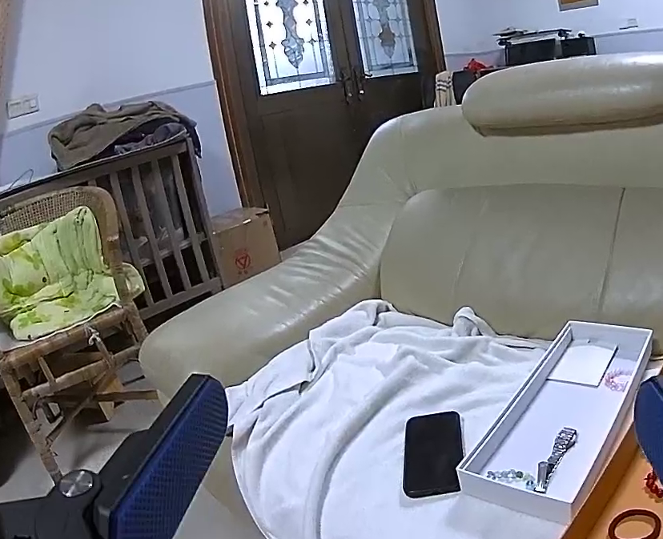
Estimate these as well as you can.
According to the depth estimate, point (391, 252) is 1.02 m from the camera.
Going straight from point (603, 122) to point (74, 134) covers 2.00 m.
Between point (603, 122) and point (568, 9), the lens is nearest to point (603, 122).
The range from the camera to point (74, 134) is 1.89 m.
